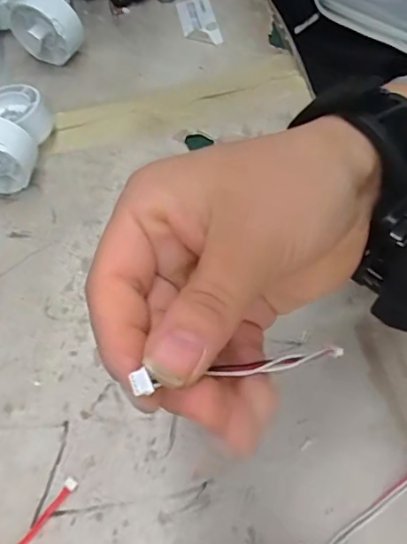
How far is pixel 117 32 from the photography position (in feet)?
1.40

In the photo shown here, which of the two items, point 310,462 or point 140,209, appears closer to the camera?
point 140,209

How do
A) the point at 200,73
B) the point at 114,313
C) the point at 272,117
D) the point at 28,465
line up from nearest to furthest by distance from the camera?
the point at 114,313, the point at 28,465, the point at 272,117, the point at 200,73

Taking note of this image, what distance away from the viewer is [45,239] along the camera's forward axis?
32.8 cm

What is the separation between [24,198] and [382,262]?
25.0cm

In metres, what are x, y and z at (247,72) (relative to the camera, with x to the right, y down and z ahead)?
(0.034, -0.155, 0.378)

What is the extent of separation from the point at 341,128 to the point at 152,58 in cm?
28.1

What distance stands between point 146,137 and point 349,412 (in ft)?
0.73

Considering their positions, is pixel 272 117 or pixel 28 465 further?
pixel 272 117

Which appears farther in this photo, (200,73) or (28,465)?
(200,73)

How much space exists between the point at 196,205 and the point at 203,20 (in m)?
0.33

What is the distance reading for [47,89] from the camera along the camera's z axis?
39.9 cm

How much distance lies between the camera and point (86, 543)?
0.24 metres

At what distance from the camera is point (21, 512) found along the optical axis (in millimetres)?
254

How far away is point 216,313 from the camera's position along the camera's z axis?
0.14 metres

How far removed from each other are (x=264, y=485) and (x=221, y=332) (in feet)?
0.42

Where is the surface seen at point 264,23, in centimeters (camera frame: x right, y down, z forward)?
(5.1, -20.9, 40.5)

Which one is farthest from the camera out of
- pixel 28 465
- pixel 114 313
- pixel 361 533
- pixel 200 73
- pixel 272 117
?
pixel 200 73

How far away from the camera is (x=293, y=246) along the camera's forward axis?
0.15 m

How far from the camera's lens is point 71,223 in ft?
1.08

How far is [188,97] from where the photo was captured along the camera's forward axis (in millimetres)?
378

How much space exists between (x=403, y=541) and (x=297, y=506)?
1.76 inches

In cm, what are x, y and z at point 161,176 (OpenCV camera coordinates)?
(-1.3, -3.0, 15.8)
